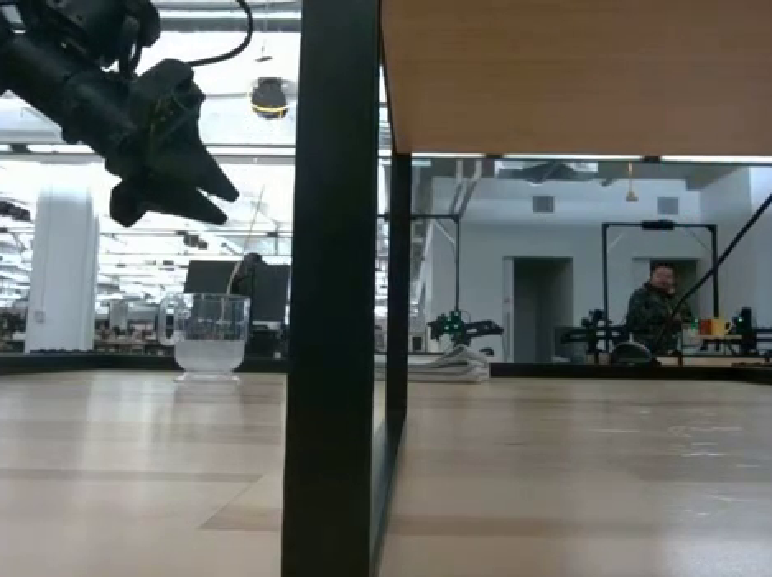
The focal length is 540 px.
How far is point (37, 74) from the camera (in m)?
0.427
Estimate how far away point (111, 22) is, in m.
0.454
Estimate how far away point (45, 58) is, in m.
0.428
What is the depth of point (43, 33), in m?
0.439
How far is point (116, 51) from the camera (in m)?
0.468
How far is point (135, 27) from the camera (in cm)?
47.2
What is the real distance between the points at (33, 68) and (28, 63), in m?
0.005
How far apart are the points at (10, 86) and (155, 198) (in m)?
0.135
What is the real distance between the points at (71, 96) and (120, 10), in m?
0.090
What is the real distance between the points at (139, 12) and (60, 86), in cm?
9.9
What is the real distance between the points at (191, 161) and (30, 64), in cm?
13.9
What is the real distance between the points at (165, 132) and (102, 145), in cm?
6.4
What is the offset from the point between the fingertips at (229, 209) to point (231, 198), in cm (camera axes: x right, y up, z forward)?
0.8, 0.7, -2.1
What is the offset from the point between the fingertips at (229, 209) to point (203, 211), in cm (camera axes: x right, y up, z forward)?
-2.7, 0.0, 0.7
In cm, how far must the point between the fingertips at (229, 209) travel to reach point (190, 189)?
4.8
